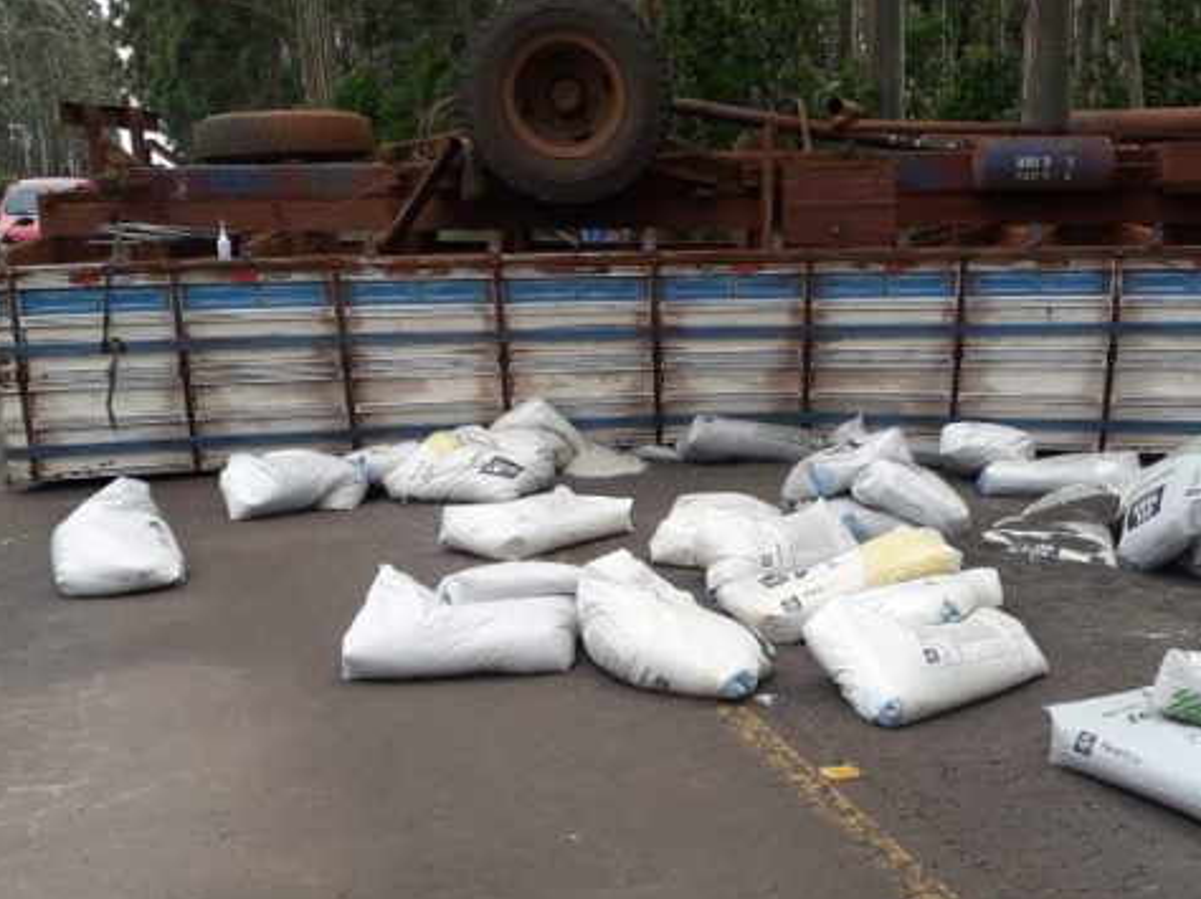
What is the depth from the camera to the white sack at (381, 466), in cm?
699.6
